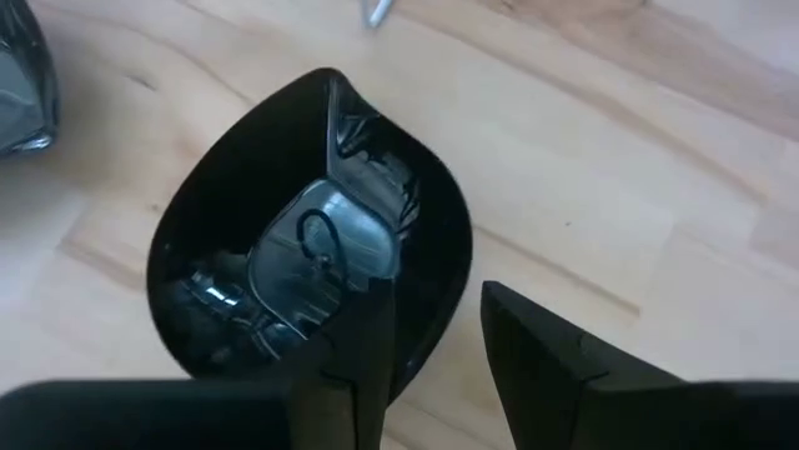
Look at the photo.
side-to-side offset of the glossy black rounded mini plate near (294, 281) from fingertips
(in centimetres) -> 4.3 centimetres left
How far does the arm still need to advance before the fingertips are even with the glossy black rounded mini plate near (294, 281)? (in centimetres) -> About 1.4 centimetres
